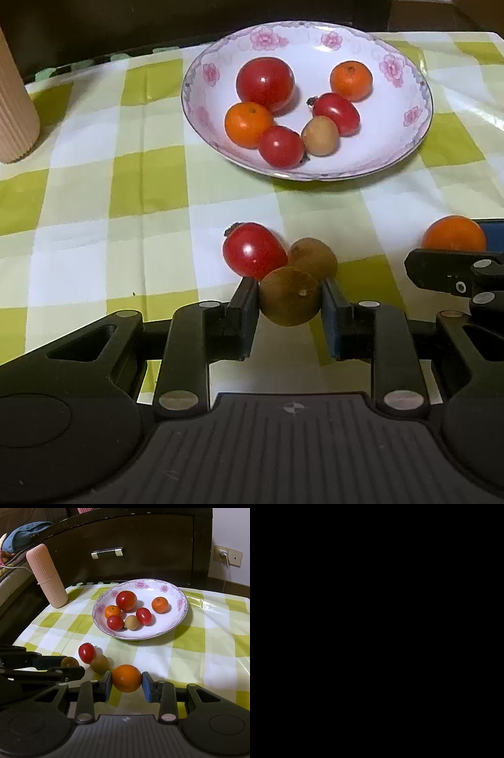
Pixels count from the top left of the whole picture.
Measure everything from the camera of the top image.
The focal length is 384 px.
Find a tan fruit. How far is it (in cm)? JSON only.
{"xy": [321, 136], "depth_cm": 24.5}
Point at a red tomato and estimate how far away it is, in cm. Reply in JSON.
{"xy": [253, 250], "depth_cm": 19.8}
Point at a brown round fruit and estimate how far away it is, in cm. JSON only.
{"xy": [288, 296], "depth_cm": 14.0}
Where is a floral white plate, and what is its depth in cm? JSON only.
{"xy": [402, 154], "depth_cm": 22.9}
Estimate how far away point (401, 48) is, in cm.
33.9
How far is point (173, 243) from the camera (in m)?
0.225
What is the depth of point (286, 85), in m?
0.266
